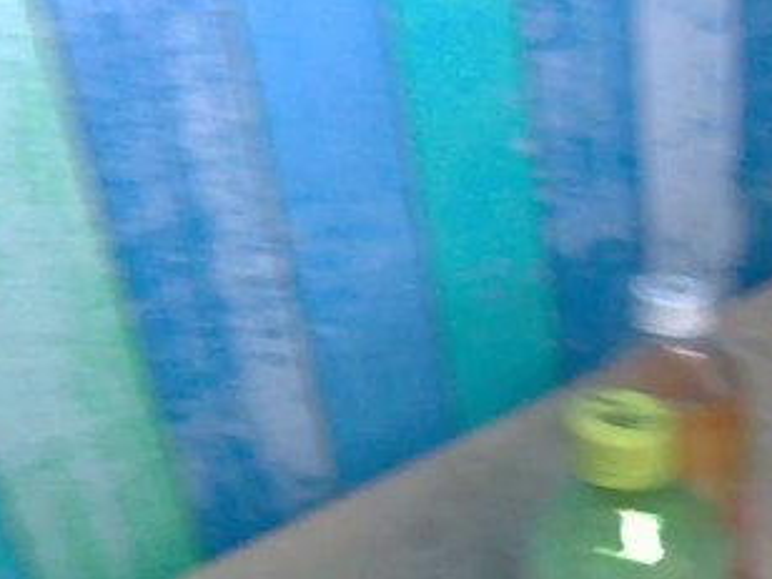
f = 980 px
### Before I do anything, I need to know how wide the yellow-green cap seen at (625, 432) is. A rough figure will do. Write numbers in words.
thirty millimetres

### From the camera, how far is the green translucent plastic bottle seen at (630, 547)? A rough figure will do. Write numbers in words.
three hundred millimetres

